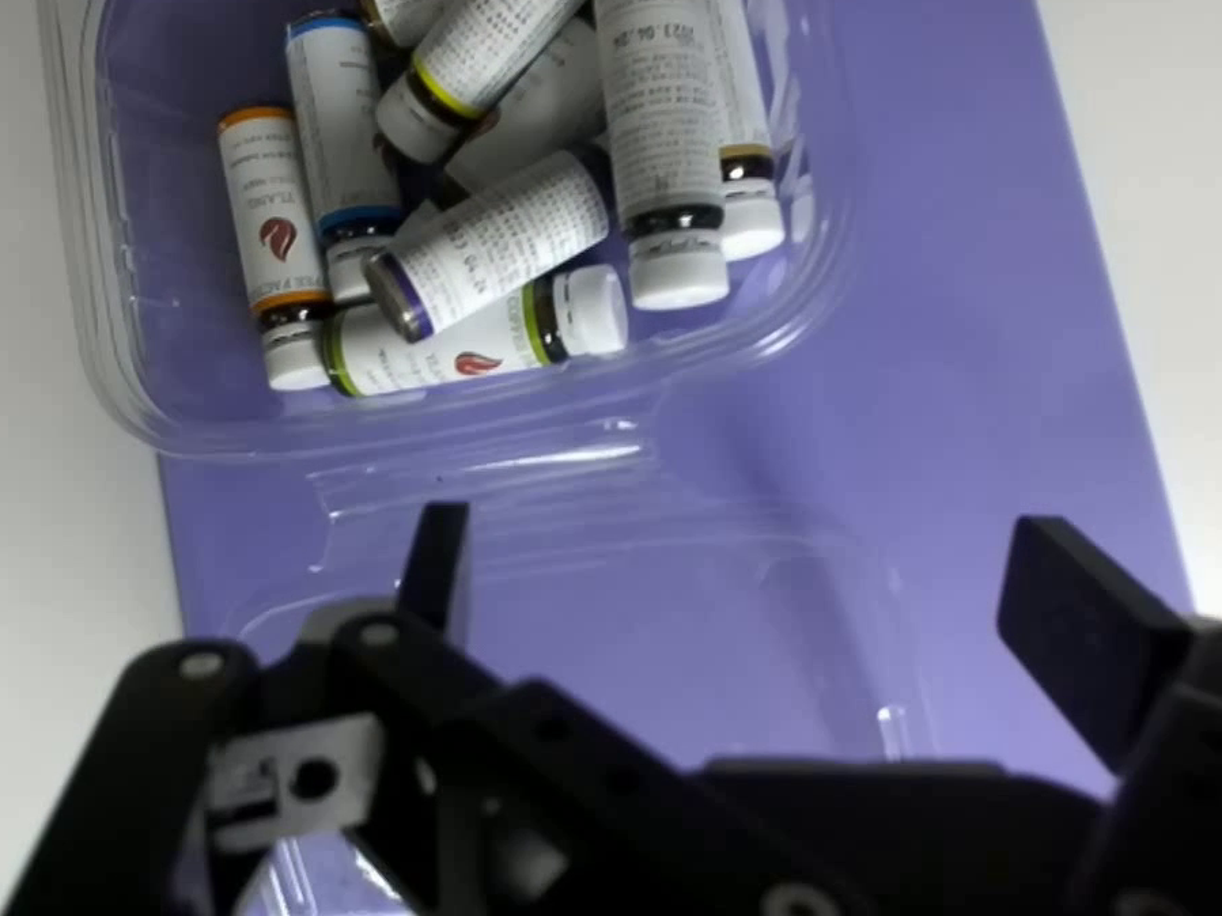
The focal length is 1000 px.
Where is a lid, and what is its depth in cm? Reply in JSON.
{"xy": [585, 288], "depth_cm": 24.7}
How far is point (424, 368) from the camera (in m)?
0.259
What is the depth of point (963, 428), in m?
0.242
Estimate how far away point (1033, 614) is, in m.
0.151
